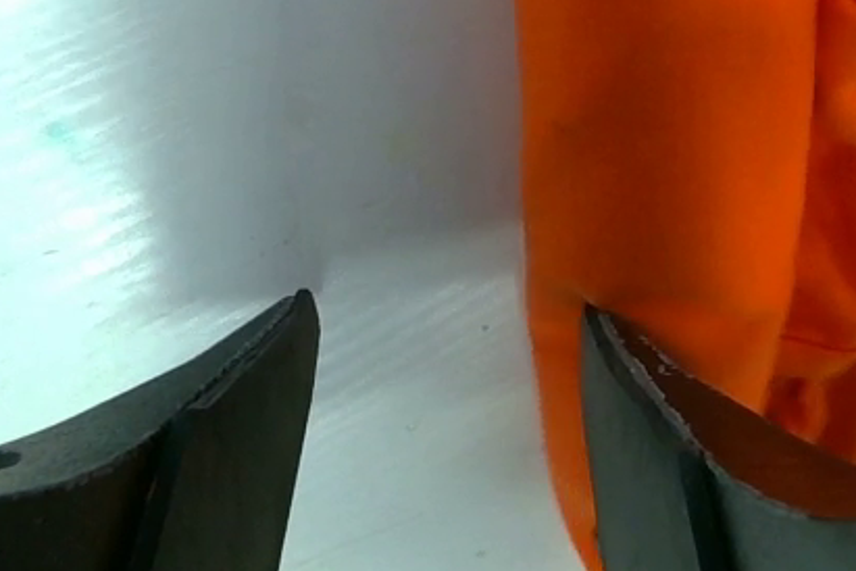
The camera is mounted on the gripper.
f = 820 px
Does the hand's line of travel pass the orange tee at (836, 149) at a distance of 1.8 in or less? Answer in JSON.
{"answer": false}
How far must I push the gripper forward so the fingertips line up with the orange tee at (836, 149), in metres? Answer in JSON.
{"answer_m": 0.026}
